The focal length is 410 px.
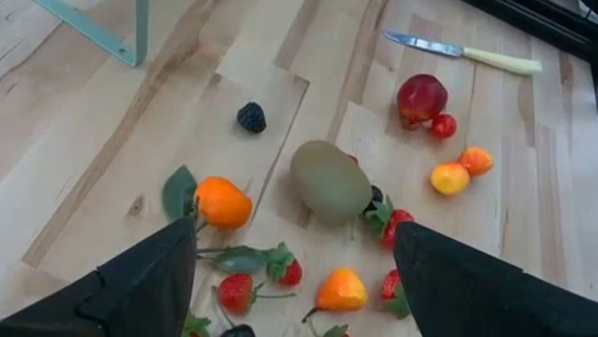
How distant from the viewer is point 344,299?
11.61 inches

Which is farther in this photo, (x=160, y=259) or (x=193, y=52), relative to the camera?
(x=193, y=52)

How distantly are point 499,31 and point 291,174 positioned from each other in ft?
1.39

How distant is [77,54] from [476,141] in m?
0.41

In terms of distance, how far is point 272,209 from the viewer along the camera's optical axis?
33.5cm

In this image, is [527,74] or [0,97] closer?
[0,97]

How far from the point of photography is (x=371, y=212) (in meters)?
0.34

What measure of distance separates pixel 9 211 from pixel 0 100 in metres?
0.10

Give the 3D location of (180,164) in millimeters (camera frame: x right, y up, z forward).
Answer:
(-96, 4, 326)

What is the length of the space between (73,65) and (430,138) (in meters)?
0.35

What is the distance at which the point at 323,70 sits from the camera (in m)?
0.43

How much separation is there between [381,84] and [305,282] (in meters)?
0.24

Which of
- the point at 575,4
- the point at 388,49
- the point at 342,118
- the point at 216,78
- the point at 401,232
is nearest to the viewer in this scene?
the point at 401,232

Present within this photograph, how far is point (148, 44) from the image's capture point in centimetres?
37.3

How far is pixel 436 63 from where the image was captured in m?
0.51

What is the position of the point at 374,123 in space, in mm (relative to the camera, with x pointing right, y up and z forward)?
(74, 46, 423)

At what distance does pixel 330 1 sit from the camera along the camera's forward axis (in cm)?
50.0

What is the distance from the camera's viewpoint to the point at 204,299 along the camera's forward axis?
28.2cm

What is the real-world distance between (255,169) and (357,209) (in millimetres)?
91

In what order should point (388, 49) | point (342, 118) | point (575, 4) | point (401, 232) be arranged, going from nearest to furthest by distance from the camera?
point (401, 232) → point (342, 118) → point (388, 49) → point (575, 4)

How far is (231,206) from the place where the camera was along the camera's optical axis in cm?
28.5

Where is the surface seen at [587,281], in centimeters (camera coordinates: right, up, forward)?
(27.1, -10.7, 41.5)

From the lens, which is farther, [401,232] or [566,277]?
[566,277]
